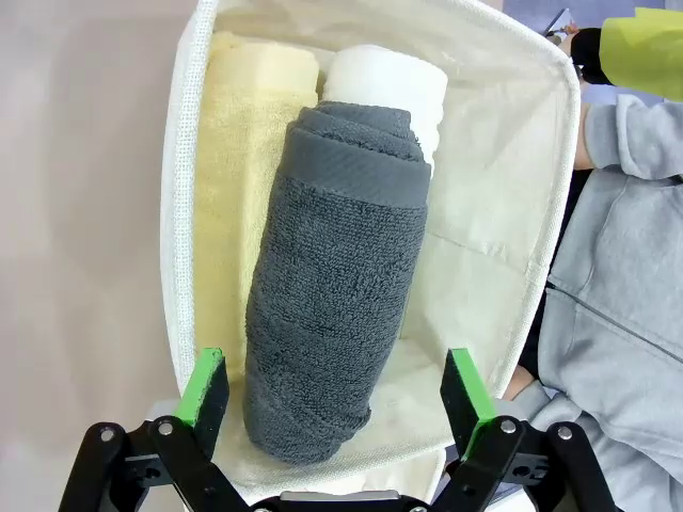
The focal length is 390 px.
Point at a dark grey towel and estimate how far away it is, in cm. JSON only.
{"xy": [336, 276], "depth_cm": 17.0}
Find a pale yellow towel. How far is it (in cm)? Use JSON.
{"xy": [231, 161], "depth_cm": 19.4}
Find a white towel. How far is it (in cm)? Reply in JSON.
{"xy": [384, 85], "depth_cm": 21.5}
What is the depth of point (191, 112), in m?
0.12
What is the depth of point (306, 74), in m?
0.20
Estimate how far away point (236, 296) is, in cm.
22.0
